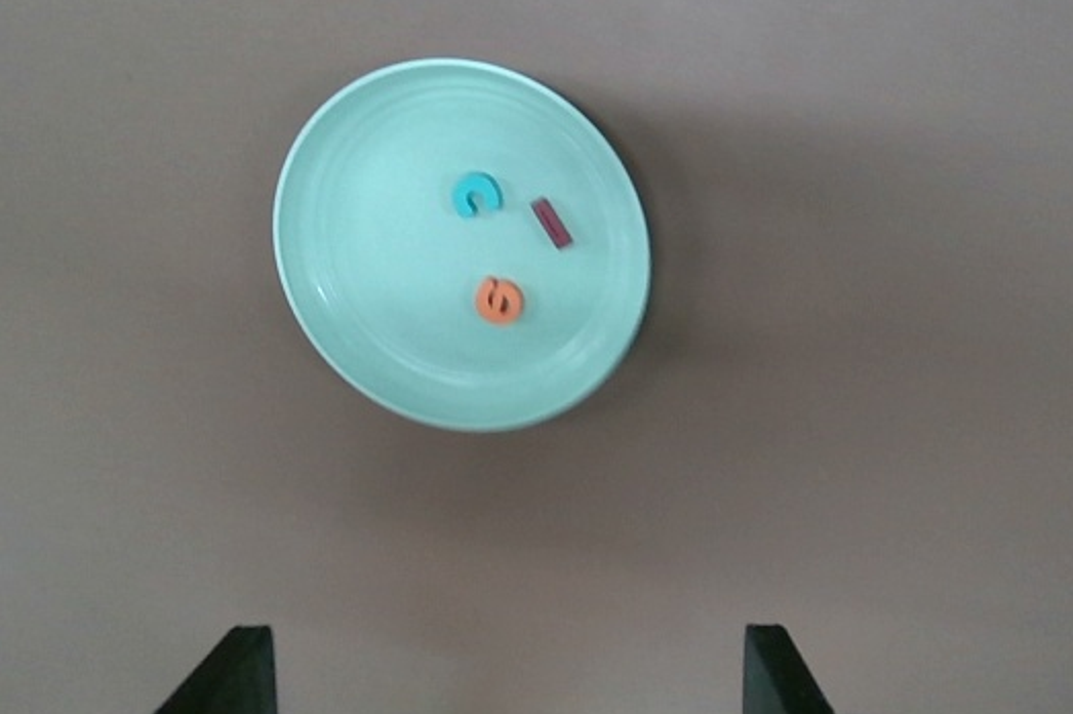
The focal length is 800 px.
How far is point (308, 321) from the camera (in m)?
0.433
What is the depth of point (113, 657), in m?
0.597
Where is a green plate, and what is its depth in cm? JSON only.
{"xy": [384, 261], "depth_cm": 43.2}
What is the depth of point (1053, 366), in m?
0.415
